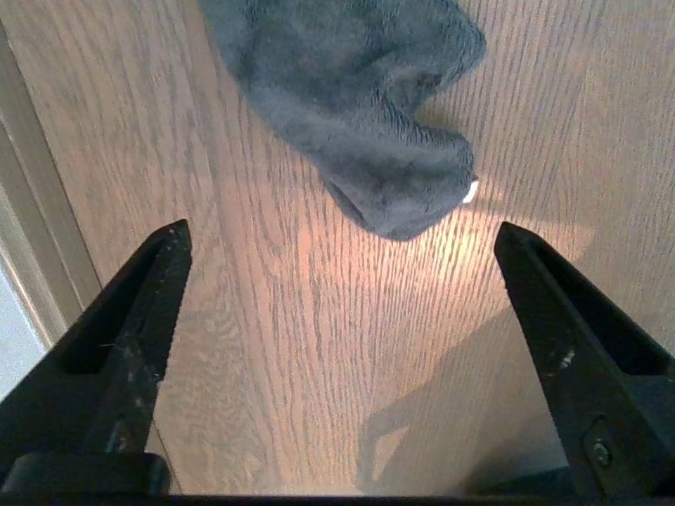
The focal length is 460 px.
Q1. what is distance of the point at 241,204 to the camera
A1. 34 cm

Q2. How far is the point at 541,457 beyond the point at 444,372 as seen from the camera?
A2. 9 cm

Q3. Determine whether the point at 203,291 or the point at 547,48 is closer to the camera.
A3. The point at 547,48

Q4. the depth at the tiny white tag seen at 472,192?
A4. 35 cm

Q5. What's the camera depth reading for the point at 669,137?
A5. 33 cm

